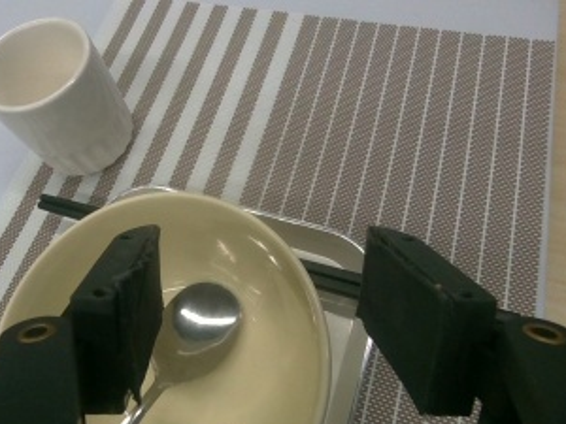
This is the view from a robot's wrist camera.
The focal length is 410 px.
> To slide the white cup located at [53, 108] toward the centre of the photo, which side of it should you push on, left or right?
Left
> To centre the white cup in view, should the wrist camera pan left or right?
Left
